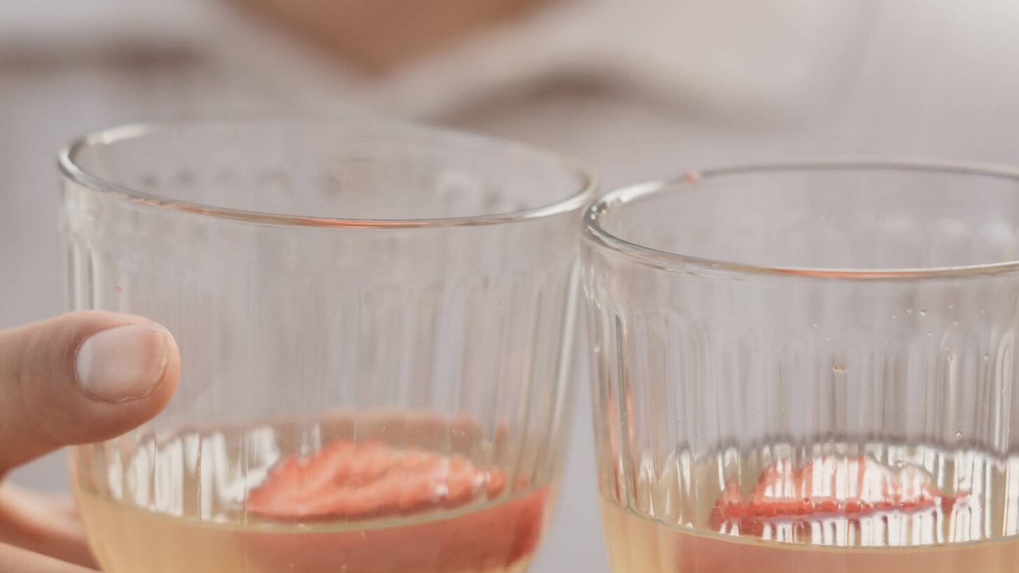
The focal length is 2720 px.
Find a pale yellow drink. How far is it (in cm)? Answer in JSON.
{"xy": [882, 558], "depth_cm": 39.6}
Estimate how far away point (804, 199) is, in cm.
45.7
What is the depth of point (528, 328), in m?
0.436
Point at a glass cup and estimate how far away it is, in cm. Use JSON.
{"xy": [864, 408], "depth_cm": 39.8}
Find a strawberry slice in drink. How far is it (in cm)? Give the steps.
Pixel: (398, 501)
Edge pixels: (247, 508), (545, 515)
Apparent span = sqrt((545 - 247)**2 + (515 - 508)**2) = 298 px
Actual span ~ 4.7 cm
Depth = focal length * actual span / apparent span = 2720 * 4.7 / 298 = 42.9 cm
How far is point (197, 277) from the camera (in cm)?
41.8
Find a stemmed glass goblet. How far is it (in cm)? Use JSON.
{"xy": [332, 429], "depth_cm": 43.3}
